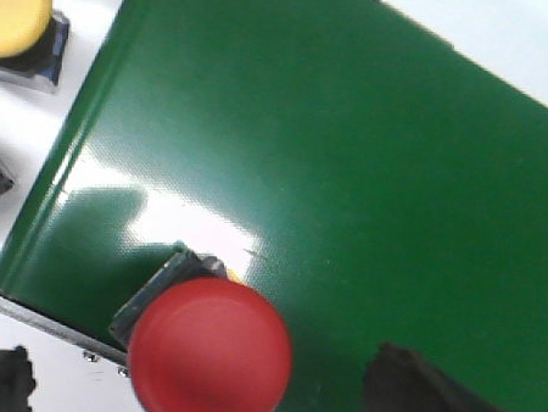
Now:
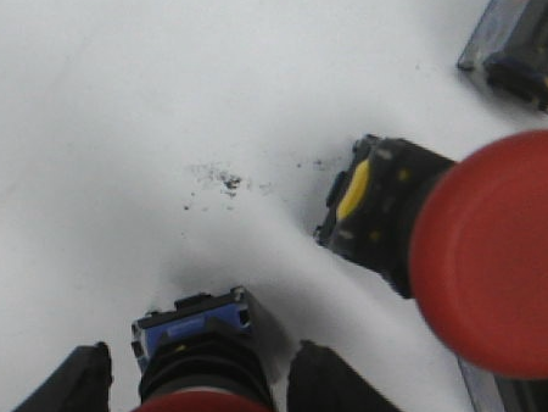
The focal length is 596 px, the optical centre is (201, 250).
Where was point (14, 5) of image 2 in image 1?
out of view
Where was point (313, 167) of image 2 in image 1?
out of view
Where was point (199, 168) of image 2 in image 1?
out of view
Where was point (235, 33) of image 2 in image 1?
out of view
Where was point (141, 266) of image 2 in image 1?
out of view
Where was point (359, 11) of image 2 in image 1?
out of view
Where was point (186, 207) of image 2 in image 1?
out of view
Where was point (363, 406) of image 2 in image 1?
on the gripper
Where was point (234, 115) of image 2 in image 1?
out of view
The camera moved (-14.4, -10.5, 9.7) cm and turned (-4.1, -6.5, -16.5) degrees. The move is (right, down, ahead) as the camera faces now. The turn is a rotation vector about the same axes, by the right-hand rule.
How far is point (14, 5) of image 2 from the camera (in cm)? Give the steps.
Match in image 1: out of view, so can't triangulate
Depth ≈ 15.5 cm
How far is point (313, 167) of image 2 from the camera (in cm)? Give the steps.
Match in image 1: out of view, so can't triangulate
Depth ≈ 16.3 cm
